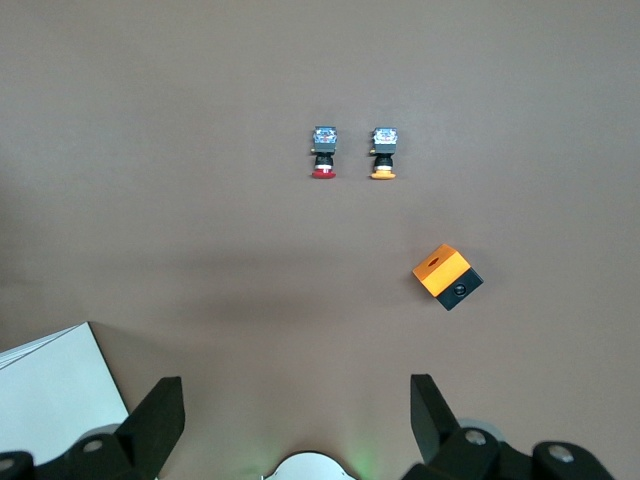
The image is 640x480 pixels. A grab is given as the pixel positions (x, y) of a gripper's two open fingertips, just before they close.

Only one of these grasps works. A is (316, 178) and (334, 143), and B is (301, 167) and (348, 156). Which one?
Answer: B

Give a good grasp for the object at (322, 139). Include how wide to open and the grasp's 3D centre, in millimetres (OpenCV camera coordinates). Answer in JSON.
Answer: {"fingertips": [[309, 153], [340, 153]], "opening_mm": 51, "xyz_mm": [4, -143, 628]}

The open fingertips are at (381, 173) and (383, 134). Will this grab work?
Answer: No

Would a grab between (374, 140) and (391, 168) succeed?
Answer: No

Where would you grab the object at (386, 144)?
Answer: [[366, 154], [399, 154]]

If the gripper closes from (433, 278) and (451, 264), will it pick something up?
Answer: No

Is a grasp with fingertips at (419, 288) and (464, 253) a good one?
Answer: Yes

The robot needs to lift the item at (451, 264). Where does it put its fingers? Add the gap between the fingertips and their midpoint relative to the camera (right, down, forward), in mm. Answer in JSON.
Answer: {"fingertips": [[425, 295], [469, 258]], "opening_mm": 90, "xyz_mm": [199, 57, 615]}

